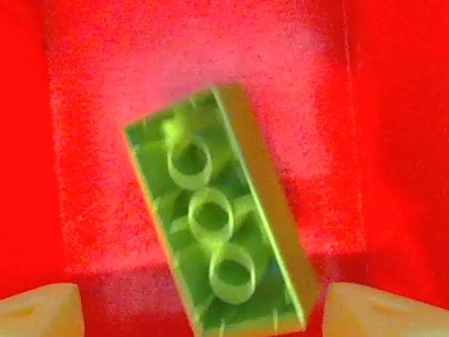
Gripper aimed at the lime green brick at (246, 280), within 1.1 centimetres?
nope
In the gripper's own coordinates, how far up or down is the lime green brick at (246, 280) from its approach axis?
2.6 centimetres down
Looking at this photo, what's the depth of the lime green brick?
13.5 centimetres
